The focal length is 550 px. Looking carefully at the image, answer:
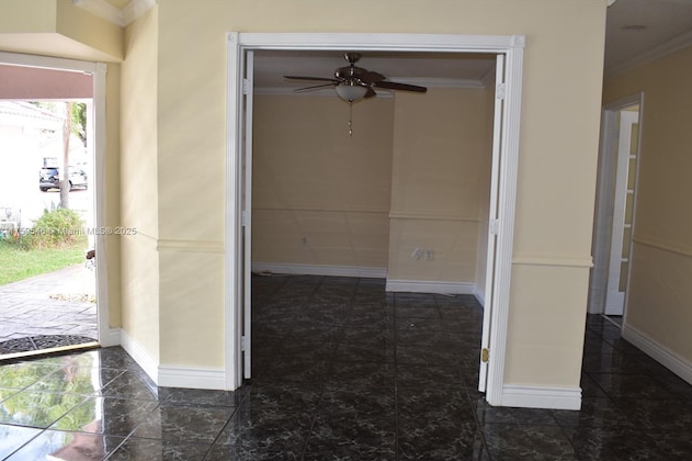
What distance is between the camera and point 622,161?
5.12m

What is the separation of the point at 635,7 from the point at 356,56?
1.91 m

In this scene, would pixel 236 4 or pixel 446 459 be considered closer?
pixel 446 459

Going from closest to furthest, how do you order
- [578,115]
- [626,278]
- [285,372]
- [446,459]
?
[446,459]
[578,115]
[285,372]
[626,278]

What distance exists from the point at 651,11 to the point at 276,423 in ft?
10.3

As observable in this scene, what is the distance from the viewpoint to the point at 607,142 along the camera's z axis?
5.11 m

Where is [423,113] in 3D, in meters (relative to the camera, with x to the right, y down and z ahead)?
(0.83, -1.24, 5.89)

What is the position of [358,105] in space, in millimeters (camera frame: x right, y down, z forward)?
(146, -1509, 6698)

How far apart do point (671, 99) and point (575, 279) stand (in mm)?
1866

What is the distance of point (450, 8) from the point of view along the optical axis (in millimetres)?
2994

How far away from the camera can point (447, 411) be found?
305 cm

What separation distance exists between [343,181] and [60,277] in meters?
3.50

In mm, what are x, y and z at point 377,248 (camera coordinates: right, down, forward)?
(399, 227, 6925)

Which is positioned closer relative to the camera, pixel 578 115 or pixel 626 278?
pixel 578 115

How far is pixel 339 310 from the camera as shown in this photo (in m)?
5.26

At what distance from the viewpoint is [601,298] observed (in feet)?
17.4

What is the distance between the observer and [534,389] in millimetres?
3140

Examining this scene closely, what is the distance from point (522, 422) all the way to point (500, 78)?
6.12 ft

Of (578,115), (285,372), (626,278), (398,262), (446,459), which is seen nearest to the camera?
(446,459)

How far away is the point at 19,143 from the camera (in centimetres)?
379

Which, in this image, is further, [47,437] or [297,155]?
[297,155]

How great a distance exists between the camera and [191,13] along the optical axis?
3070mm

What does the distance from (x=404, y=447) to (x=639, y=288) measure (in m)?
2.73
